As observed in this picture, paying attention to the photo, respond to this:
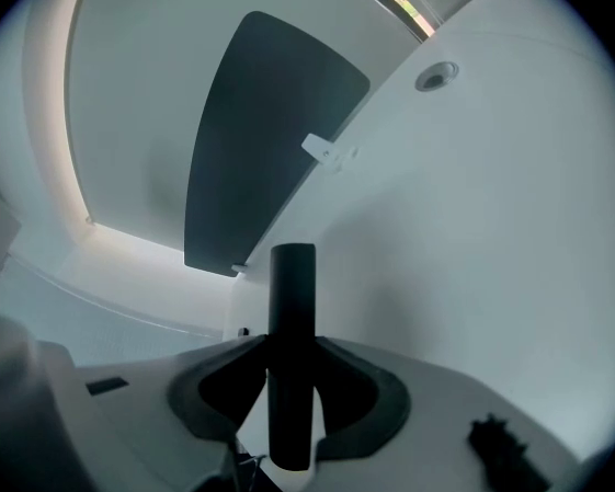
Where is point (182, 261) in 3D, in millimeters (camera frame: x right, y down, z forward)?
(-686, 82, 763)

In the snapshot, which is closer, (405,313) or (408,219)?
(405,313)

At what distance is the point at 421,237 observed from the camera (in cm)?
13.1

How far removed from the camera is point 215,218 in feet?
1.380

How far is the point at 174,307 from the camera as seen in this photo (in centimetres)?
65.0

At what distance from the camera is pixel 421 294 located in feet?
0.385

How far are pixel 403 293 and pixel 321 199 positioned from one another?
0.693ft

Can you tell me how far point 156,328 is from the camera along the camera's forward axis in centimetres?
55.5

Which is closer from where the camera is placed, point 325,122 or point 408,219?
point 408,219

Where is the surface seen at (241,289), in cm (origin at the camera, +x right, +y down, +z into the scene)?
(-25.1, 16.9, 59.0)

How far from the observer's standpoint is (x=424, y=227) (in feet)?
0.429

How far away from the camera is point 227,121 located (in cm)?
24.1

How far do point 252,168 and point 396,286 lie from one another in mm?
343

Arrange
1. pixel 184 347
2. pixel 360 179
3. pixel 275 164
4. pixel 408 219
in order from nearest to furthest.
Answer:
pixel 408 219
pixel 360 179
pixel 275 164
pixel 184 347

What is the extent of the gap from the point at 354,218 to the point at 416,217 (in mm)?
82

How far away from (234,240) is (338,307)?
0.425m

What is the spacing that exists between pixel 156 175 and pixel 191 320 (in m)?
0.685

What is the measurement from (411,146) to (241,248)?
527mm

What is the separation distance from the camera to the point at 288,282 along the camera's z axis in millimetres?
101

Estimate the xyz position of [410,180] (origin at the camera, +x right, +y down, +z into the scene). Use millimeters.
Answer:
(108, -68, 154)

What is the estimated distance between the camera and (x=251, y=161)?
0.316 m

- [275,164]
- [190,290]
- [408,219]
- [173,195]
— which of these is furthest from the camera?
[190,290]

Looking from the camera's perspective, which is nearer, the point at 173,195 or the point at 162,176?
the point at 162,176
